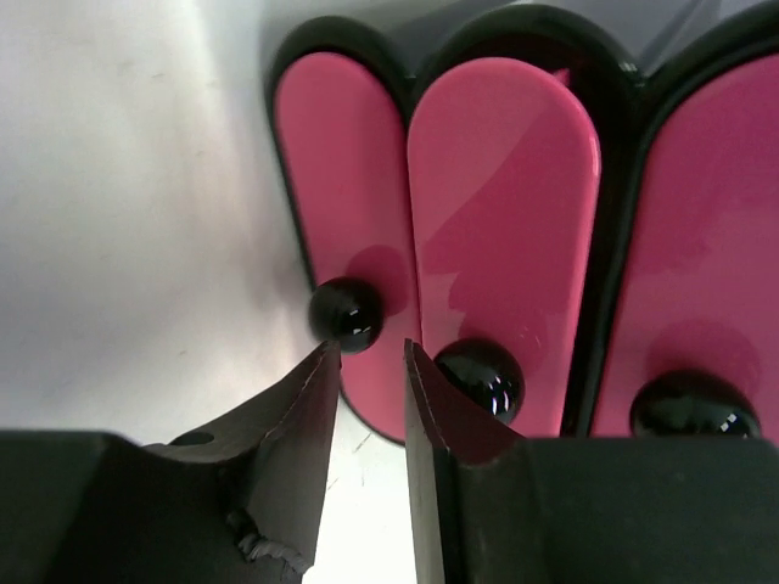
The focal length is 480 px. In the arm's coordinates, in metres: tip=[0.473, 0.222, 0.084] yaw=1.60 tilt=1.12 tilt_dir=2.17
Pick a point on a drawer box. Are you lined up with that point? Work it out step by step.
Drawer box: pixel (499, 219)
Spot straight below the gripper: (229, 311)
Gap right in the image ≈ 0.020 m
Gap up in the image ≈ 0.041 m
Image right, in the arm's axes = (cos(yaw), sin(yaw)) = (cos(1.60), sin(1.60)) = (-0.029, 1.000)
Image up, in the arm's axes = (-sin(yaw), cos(yaw)) = (-1.000, -0.029)
Move = gap right × image right + gap up × image up = 0.020 × (-0.029, 1.000) + 0.041 × (-1.000, -0.029) = (-0.042, 0.019) m
New position = tip + move = (0.473, 0.222) + (-0.042, 0.019) = (0.431, 0.241) m
Distance to move = √((-0.042)² + 0.019²) = 0.046 m
Lined up (within 0.02 m)? 0.046 ≥ 0.02, so no
